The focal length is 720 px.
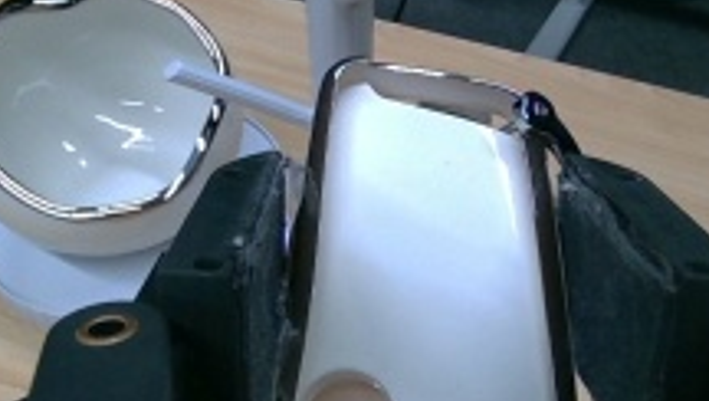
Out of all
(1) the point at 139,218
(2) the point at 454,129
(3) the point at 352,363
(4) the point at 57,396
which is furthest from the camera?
(1) the point at 139,218

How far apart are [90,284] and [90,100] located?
9.9cm

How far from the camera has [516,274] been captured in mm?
96

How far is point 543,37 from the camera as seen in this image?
5.346 feet

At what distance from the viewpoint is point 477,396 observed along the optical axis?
9.0cm

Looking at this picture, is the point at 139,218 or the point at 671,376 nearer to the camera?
the point at 671,376

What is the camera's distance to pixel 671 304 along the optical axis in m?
0.073

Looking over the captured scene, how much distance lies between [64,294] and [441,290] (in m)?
0.296

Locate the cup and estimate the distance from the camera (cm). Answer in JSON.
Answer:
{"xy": [73, 119], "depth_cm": 37.7}

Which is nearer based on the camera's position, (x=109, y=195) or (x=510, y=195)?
(x=510, y=195)

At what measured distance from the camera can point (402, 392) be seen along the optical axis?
8.9 centimetres

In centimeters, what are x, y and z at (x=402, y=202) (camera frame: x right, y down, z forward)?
(0.7, 0.0, 10.2)

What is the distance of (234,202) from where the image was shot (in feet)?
0.295

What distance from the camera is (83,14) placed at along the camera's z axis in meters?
0.335

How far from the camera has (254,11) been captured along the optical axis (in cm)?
54.8

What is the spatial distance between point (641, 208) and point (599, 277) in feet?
0.034

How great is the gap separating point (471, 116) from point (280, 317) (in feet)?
0.162

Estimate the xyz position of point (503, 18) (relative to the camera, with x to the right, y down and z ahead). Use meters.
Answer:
(0.371, -0.451, 1.754)
